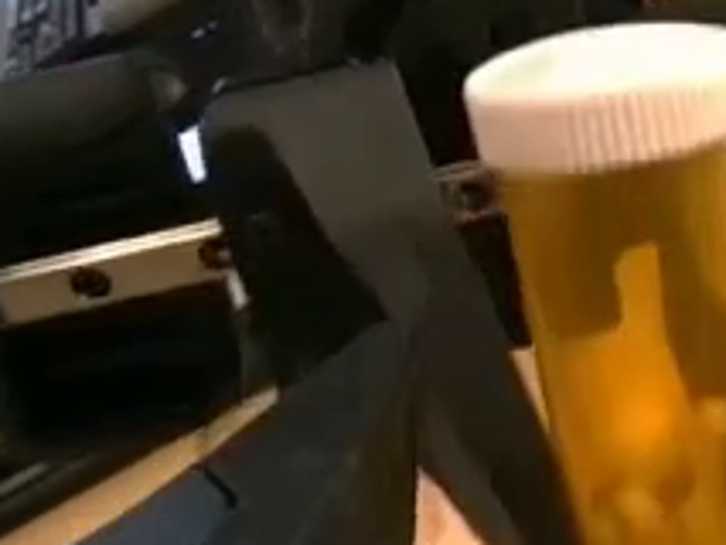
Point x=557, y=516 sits 113 millimetres from the camera.
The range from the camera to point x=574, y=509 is 108 millimetres.
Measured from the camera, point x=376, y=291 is 135 millimetres away.
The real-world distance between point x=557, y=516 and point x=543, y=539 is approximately 3 millimetres.
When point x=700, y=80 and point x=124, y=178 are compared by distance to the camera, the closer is point x=700, y=80.
